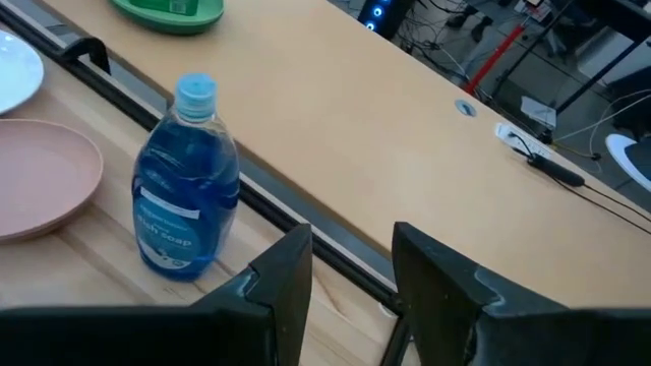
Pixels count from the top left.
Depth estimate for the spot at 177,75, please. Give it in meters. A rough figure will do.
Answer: Roughly 0.64 meters from the viewpoint.
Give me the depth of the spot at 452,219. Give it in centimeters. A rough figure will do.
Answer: It's 68 centimeters away.
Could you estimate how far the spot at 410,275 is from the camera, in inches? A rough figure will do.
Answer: Approximately 3 inches.
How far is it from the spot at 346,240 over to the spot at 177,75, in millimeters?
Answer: ~455 millimeters
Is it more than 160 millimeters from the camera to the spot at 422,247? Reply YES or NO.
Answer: NO
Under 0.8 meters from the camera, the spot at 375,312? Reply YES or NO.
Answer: YES
